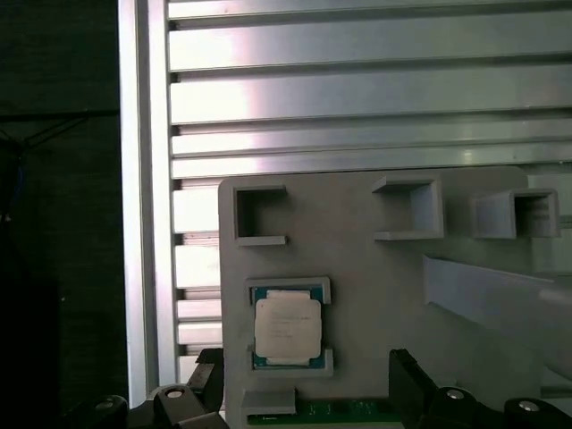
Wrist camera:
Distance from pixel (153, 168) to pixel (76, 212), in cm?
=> 102.6 centimeters.
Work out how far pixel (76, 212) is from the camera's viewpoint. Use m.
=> 1.118 meters.
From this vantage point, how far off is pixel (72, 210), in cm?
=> 111.9 centimeters.
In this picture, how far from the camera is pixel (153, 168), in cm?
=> 26.0 centimeters.
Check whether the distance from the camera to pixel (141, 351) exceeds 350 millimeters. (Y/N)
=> N.
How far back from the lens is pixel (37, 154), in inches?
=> 44.4 inches.
